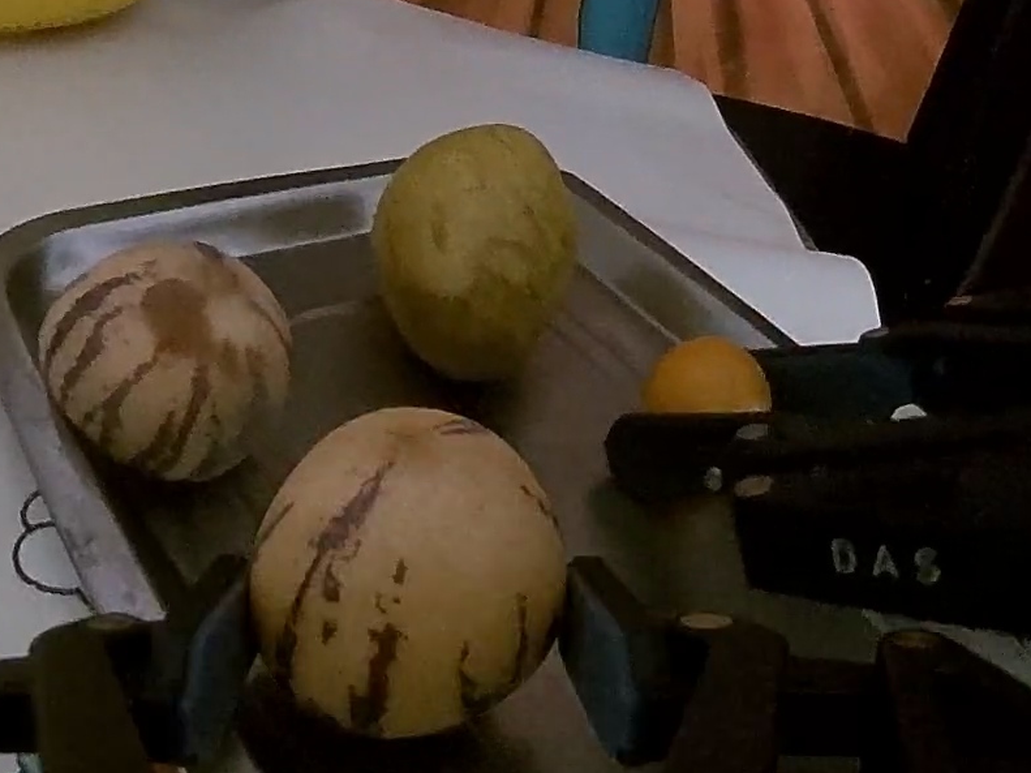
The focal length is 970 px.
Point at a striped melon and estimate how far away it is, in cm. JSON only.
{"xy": [409, 552], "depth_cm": 12.8}
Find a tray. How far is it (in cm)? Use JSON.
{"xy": [525, 769], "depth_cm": 16.0}
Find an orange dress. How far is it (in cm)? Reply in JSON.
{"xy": [829, 11], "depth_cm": 76.2}
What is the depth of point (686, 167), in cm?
41.6
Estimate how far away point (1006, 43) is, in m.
0.759
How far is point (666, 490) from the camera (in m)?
0.212
